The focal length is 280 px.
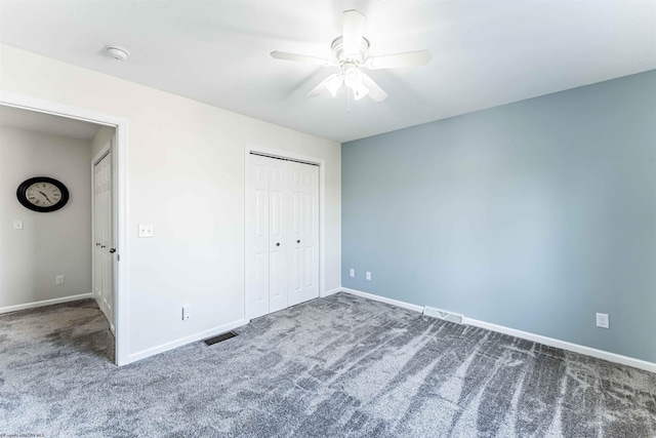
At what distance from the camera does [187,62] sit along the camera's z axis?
2.04 metres

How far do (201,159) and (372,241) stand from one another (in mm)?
2482

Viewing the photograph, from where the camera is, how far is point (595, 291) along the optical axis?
7.95 ft

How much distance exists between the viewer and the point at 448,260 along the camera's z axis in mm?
3303

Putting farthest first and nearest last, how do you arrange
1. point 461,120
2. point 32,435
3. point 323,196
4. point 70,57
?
point 323,196
point 461,120
point 70,57
point 32,435

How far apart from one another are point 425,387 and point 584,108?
2746mm

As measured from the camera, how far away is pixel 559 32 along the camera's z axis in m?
1.71

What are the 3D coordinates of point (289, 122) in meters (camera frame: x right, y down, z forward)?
(-0.47, -1.17, 3.36)

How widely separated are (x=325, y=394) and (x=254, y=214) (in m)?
2.07

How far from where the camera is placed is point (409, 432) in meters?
1.61

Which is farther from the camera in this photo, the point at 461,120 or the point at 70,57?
the point at 461,120

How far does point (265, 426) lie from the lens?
165cm

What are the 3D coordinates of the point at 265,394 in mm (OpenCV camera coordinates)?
(-434, 1226, 1933)

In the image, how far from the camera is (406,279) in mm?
3680

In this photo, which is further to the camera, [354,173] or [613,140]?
[354,173]

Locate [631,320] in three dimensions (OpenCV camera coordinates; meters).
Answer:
(2.50, 0.83, 2.27)

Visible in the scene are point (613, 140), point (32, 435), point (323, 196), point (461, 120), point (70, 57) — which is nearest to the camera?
point (32, 435)

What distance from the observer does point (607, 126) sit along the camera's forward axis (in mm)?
2365

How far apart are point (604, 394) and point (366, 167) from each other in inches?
127

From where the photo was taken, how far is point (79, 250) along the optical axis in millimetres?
3977

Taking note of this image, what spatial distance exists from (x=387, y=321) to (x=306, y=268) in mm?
1354

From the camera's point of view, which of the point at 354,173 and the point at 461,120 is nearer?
the point at 461,120

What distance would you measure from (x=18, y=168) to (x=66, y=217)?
0.77 meters
